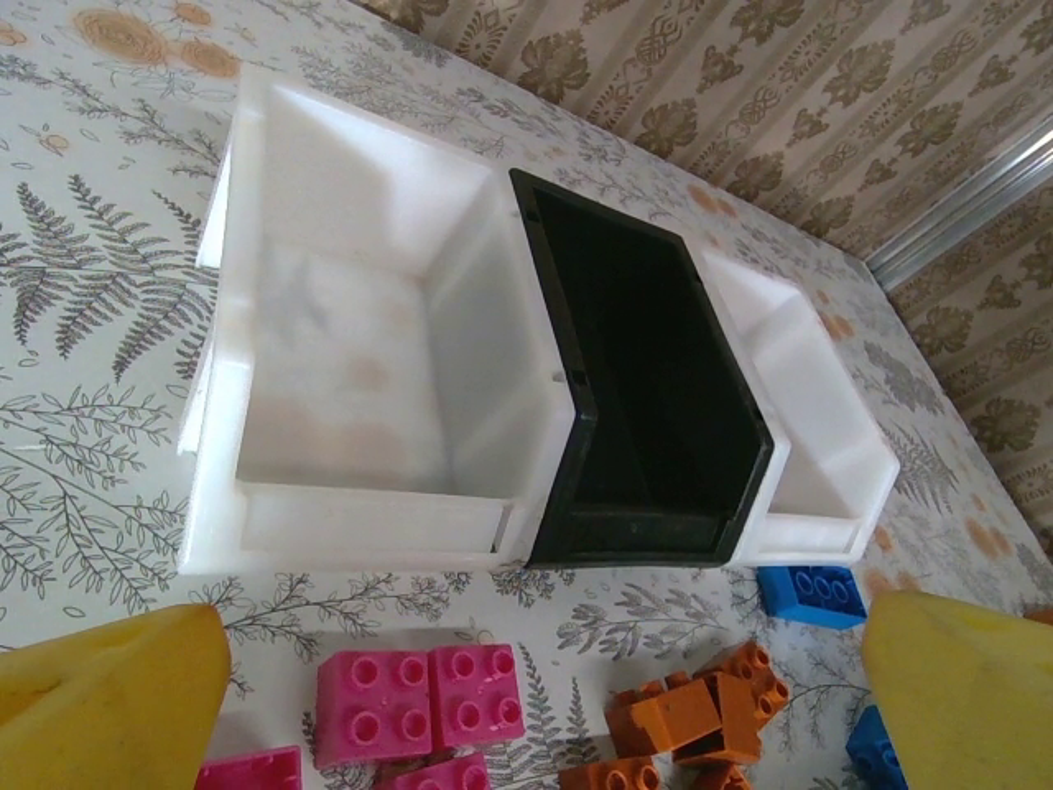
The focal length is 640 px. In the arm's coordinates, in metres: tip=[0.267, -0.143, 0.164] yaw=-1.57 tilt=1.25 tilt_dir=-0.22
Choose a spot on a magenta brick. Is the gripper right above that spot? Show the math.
Magenta brick: at (260, 764)
Spot straight below the gripper: (291, 783)
Offset right in the picture ≈ -0.009 m
Offset up in the picture ≈ 0.003 m
Picture right, in the arm's axes = (cos(yaw), sin(yaw)) = (cos(-1.57), sin(-1.57)) = (0.001, -1.000)
Picture up, in the arm's axes = (-sin(yaw), cos(yaw)) = (1.000, 0.001)
Move = offset right · picture right + offset up · picture up = -0.009 · (0.001, -1.000) + 0.003 · (1.000, 0.001) = (0.003, 0.009) m
Goal = tip + move = (0.267, -0.143) + (0.003, 0.009) = (0.270, -0.134) m
Distance to move = √(0.003² + 0.009²) = 0.009 m
Lined up (within 0.02 m)? 0.009 < 0.02, so yes
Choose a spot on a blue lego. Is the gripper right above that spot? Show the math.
Blue lego: at (816, 596)
Spot straight below the gripper: (291, 783)
Offset right in the picture ≈ 0.267 m
Offset up in the picture ≈ 0.117 m
Picture right, in the arm's axes = (cos(yaw), sin(yaw)) = (cos(-1.57), sin(-1.57)) = (0.001, -1.000)
Picture up, in the arm's axes = (-sin(yaw), cos(yaw)) = (1.000, 0.001)
Move = offset right · picture right + offset up · picture up = 0.267 · (0.001, -1.000) + 0.117 · (1.000, 0.001) = (0.117, -0.267) m
Goal = tip + move = (0.267, -0.143) + (0.117, -0.267) = (0.384, -0.410) m
Distance to move = √(0.117² + (-0.267)²) = 0.292 m
Lined up (within 0.02 m)? 0.292 ≥ 0.02, so no
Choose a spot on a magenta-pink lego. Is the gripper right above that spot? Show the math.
Magenta-pink lego: at (371, 706)
Spot straight below the gripper: (291, 783)
Offset right in the picture ≈ 0.020 m
Offset up in the picture ≈ 0.023 m
Picture right, in the arm's axes = (cos(yaw), sin(yaw)) = (cos(-1.57), sin(-1.57)) = (0.001, -1.000)
Picture up, in the arm's axes = (-sin(yaw), cos(yaw)) = (1.000, 0.001)
Move = offset right · picture right + offset up · picture up = 0.020 · (0.001, -1.000) + 0.023 · (1.000, 0.001) = (0.023, -0.020) m
Goal = tip + move = (0.267, -0.143) + (0.023, -0.020) = (0.290, -0.163) m
Distance to move = √(0.023² + (-0.020)²) = 0.030 m
Lined up (within 0.02 m)? 0.030 ≥ 0.02, so no
